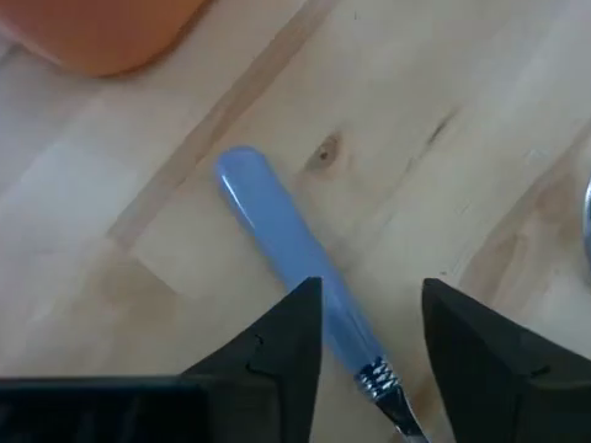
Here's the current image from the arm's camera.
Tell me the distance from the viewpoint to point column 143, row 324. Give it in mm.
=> Depth: 134 mm.
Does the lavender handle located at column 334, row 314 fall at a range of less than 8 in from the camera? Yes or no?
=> yes
